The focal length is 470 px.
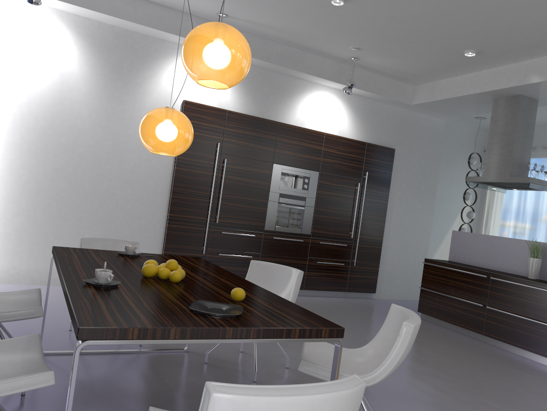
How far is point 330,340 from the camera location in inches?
82.8

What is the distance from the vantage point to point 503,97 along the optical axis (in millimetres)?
6502

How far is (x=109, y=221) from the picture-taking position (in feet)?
19.3

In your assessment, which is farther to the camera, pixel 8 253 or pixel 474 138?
pixel 474 138

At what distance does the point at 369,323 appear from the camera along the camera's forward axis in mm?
5935

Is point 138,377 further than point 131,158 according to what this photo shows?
No

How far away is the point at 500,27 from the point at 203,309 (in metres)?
4.66

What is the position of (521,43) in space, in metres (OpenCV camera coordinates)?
(2.82, -1.84, 5.39)

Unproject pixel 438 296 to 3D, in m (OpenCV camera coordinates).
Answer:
(2.23, 1.23, 6.39)

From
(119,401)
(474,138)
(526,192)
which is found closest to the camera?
(119,401)

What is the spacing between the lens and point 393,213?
7949mm

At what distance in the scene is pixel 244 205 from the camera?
6629 mm

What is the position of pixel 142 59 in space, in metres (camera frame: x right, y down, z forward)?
(-1.64, -1.83, 5.94)

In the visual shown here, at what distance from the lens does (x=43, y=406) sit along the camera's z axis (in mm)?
2651

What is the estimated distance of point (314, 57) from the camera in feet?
22.1

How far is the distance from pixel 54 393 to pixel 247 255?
13.1ft

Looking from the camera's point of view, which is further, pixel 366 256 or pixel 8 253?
pixel 366 256

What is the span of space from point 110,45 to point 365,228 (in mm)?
4549

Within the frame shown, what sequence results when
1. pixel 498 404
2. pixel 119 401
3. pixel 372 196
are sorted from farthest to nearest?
1. pixel 372 196
2. pixel 498 404
3. pixel 119 401

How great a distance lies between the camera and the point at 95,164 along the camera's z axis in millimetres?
5757

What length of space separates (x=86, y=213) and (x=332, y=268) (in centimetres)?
368

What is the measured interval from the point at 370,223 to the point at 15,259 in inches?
199

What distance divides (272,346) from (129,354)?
1.33m
